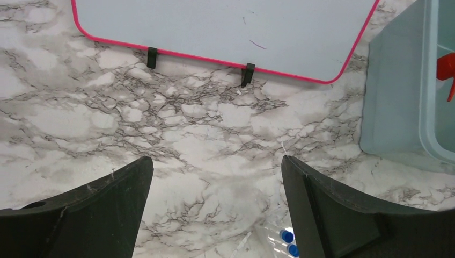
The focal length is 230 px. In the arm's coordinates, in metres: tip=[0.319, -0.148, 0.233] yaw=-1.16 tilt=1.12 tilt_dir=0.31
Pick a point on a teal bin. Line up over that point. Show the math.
Teal bin: pixel (408, 122)
Going straight down, the gripper lands at: (192, 176)
Offset right in the picture ≈ 0.285 m
Offset up in the picture ≈ 0.072 m
Picture right, in the arm's axes = (cos(yaw), sin(yaw)) = (cos(-1.16), sin(-1.16)) = (0.399, -0.917)
Picture up, in the arm's axes = (-sin(yaw), cos(yaw)) = (0.917, 0.399)
Move = offset right × picture right + offset up × picture up = 0.285 × (0.399, -0.917) + 0.072 × (0.917, 0.399) = (0.180, -0.233) m
New position = tip + move = (0.319, -0.148) + (0.180, -0.233) = (0.499, -0.381) m
Distance to move = √(0.180² + (-0.233)²) = 0.294 m
Lined up before the move (within 0.02 m)? 0.294 ≥ 0.02, so no
